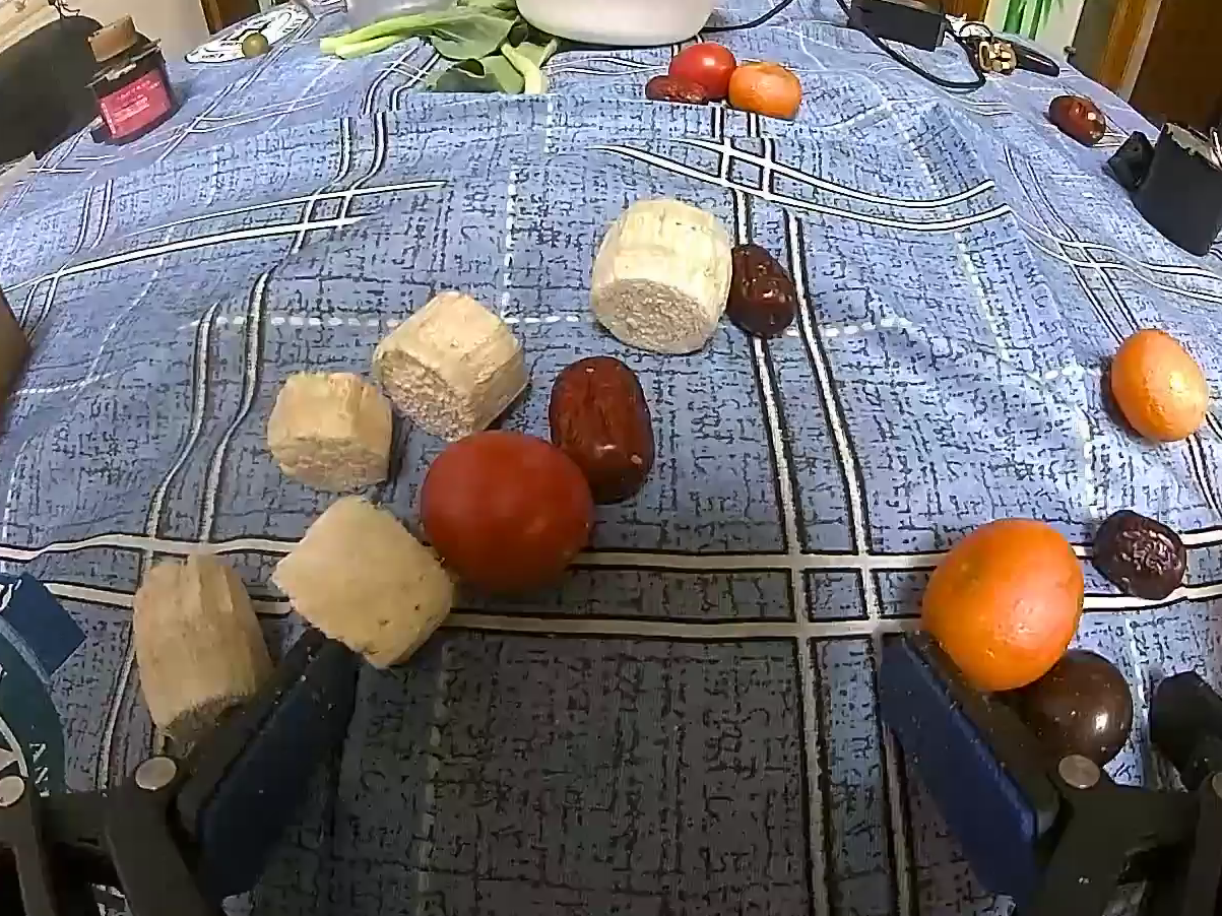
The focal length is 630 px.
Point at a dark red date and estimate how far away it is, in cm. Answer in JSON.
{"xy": [600, 422], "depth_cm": 12.4}
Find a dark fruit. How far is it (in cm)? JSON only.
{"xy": [1080, 707], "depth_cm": 8.1}
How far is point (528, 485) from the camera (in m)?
0.106
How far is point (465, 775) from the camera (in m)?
0.099
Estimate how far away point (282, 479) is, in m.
0.134
